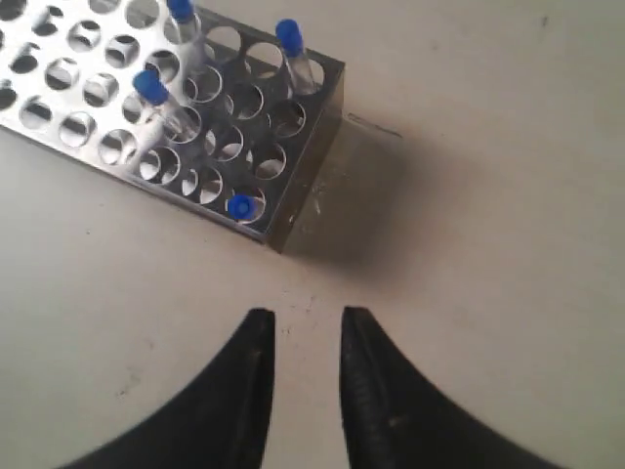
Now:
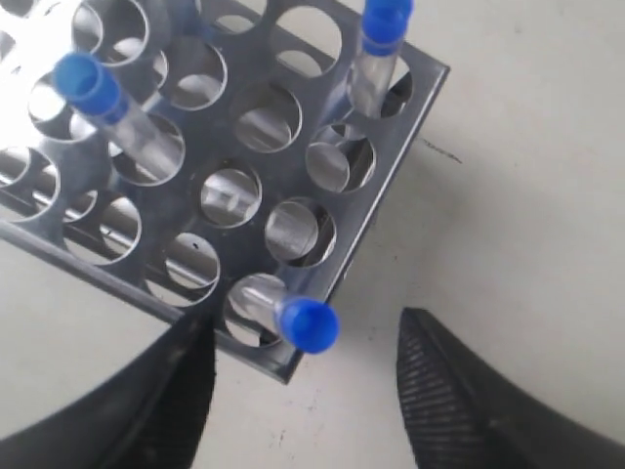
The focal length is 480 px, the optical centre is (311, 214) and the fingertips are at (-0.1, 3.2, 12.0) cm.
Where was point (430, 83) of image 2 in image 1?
[335, 74]
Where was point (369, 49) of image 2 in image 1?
[284, 53]
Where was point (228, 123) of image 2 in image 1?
[222, 106]
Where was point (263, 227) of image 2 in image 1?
[244, 158]
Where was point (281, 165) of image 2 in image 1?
[253, 125]
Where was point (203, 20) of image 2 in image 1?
[213, 61]
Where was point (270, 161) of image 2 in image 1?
[246, 124]
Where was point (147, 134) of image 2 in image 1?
[181, 115]
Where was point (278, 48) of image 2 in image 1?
[256, 70]
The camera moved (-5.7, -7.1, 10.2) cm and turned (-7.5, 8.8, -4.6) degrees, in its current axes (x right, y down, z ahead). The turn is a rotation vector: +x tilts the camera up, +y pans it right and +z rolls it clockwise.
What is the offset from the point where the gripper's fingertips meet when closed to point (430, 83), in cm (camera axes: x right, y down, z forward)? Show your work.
Match in image 1: (335, 74)
Lens distortion: small
With the camera's turn undone = (335, 74) rotated by (7.5, -8.8, 4.6) degrees = (275, 2)
Shift in x = 275 − 430 = -155 px
Pixels from centre = 275 − 311 = -36 px
Depth = (focal length × move right − pixels from centre × move ahead) / shift = (480 × (-5.7) − (-36) × 10.2) / (-155) = (-2736 − (-367.2)) / (-155) = -2368.8 / (-155) = 15.3 cm
Right of the camera = (x − centre x) × depth / focal length = (430 − 311) × 15.3 / 480 = 3.8 cm
Down from the camera = (y − centre y) × depth / focal length = (83 − 214) × 15.3 / 480 = -4.2 cm
Offset = (right, down, depth) − fingertips = (3.8, -4.2, 15.3) − (-0.1, 3.2, 12.0) = (3.9, -7.4, 3.3) cm
Would the fingertips close on that exact spot? no
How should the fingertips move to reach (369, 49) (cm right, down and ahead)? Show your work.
Match in image 1: (284, 53)
Lens distortion: small
With the camera's turn undone = (284, 53) rotated by (7.5, -8.8, 4.6) degrees = (222, -29)
Shift in x = 222 − 369 = -147 px
Pixels from centre = 222 − 311 = -89 px
Depth = (focal length × move right − pixels from centre × move ahead) / shift = (480 × (-5.7) − (-89) × 10.2) / (-147) = (-2736 − (-907.8)) / (-147) = -1828.2 / (-147) = 12.4 cm
Right of the camera = (x − centre x) × depth / focal length = (369 − 311) × 12.4 / 480 = 1.5 cm
Down from the camera = (y − centre y) × depth / focal length = (49 − 214) × 12.4 / 480 = -4.3 cm
Offset = (right, down, depth) − fingertips = (1.5, -4.3, 12.4) − (-0.1, 3.2, 12.0) = (1.6, -7.5, 0.4) cm
Would the fingertips close on that exact spot? no
